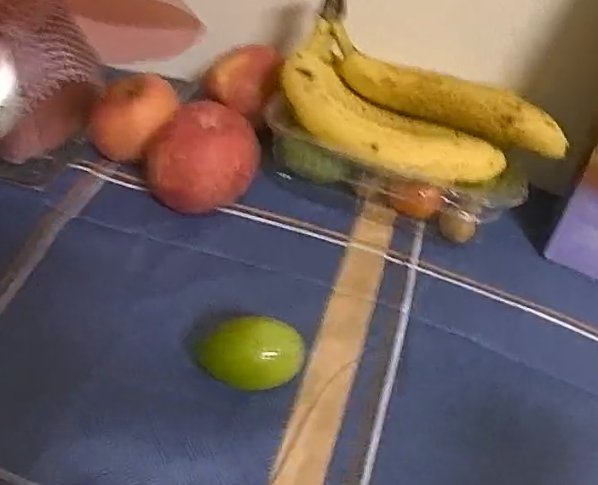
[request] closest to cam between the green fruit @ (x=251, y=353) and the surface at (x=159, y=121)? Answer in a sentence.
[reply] I'd say the green fruit @ (x=251, y=353).
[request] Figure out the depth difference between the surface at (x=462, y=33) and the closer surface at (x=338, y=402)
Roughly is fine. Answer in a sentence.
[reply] The surface at (x=462, y=33) is farther by 5 in.
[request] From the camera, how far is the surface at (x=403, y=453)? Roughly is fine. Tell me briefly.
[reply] Depth: 10 in.
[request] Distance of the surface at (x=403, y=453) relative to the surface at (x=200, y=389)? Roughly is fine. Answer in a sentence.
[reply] The distance is about 4 in.
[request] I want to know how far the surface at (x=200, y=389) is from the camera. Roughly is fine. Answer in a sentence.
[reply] I'd estimate 10 in.
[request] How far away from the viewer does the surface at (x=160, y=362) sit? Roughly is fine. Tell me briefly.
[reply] Depth: 11 in.
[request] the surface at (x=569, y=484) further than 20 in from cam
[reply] no
